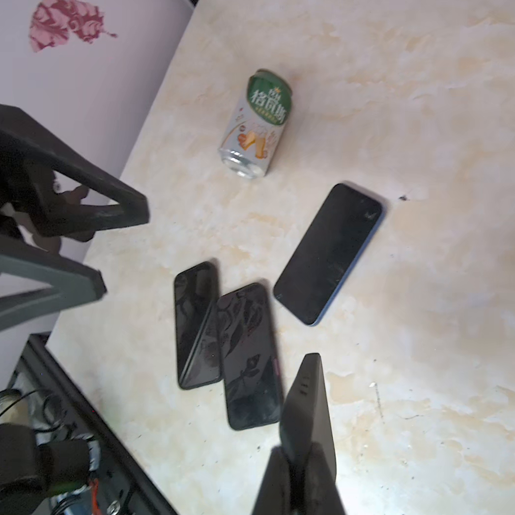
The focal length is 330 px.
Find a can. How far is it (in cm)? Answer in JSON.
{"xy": [254, 125], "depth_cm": 40.1}
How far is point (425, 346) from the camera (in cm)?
30.2
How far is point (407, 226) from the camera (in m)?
0.337
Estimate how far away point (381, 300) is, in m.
0.332
